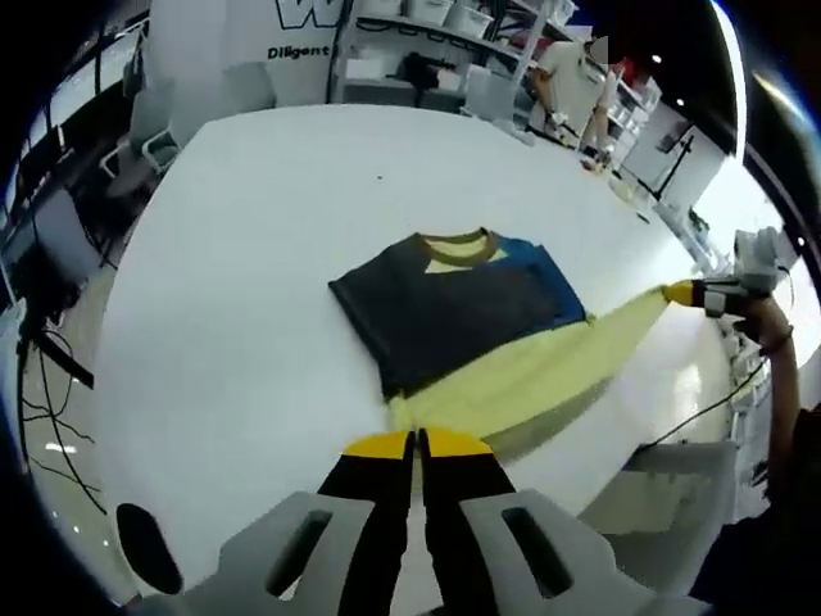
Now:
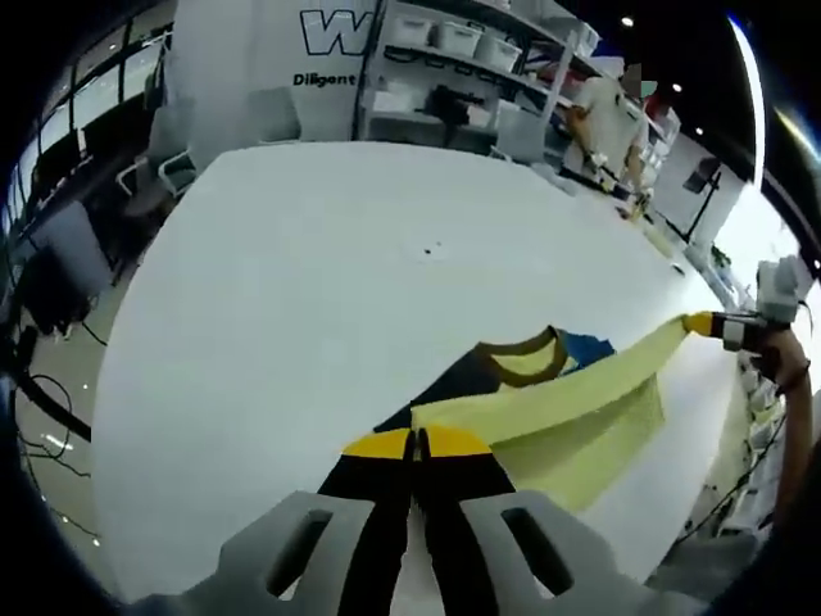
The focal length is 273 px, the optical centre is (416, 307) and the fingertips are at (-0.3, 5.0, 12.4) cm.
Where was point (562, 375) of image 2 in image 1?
[490, 263]
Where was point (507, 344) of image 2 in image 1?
[442, 236]
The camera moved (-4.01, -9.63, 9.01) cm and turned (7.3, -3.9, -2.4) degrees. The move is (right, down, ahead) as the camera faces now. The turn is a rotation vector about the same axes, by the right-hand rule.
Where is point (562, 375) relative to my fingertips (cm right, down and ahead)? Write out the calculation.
Same point in image 1: (490, 263)
Lens distortion: too large to triangulate
Depth by eye ≈ 28.9 cm
Right of the camera ≈ 17.6 cm
Down from the camera ≈ 8.2 cm
From the fingertips = (right, down, depth) − fingertips = (17.6, 8.2, 28.9) − (-0.3, 5.0, 12.4) = (17.9, 3.2, 16.5) cm
Is that point where the fingertips would close? no
